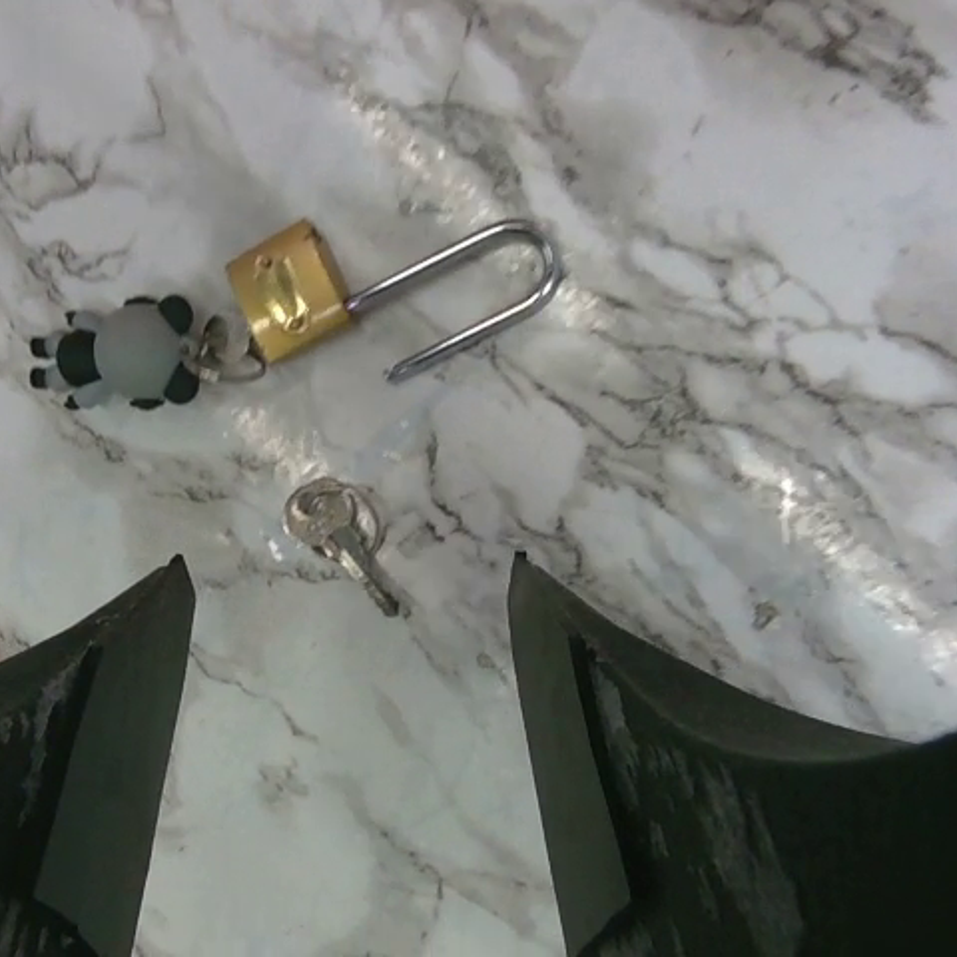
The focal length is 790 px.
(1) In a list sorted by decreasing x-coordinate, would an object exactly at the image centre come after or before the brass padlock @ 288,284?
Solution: before
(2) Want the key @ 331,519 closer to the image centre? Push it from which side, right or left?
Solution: left
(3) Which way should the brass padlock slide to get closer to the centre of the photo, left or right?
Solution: right
